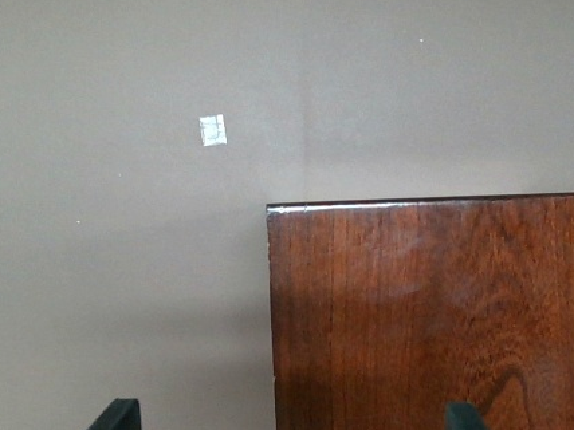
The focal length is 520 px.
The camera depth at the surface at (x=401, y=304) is 325 mm.
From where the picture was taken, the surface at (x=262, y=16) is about 528 mm away.
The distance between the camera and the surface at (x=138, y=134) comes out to 532 mm.
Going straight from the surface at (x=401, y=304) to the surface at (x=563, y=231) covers 114 mm.
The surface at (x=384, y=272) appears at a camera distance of 325 mm.
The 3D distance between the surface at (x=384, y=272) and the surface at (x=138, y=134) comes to 318 mm.
